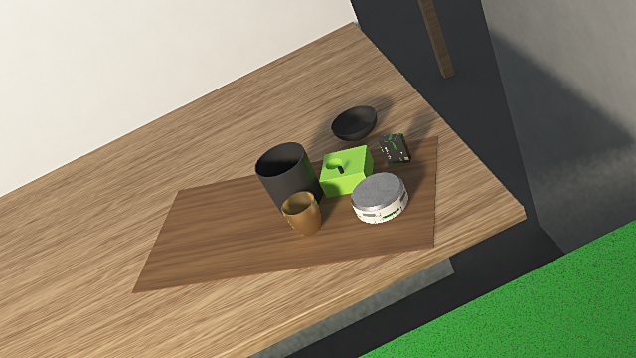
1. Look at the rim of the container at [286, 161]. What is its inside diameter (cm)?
About 8.4 centimetres
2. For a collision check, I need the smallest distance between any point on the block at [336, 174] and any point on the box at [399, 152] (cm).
About 2.7 centimetres
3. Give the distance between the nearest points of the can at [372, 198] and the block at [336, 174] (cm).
About 1.1 centimetres
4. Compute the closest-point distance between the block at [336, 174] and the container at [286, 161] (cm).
About 0.7 centimetres
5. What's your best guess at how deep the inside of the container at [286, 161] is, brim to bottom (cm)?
About 8.9 centimetres
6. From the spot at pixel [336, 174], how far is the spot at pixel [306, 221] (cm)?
About 10.6 centimetres
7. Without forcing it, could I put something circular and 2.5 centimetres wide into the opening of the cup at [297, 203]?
Yes
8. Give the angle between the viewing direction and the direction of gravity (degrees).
About 55 deg
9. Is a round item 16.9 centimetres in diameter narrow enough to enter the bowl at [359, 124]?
No
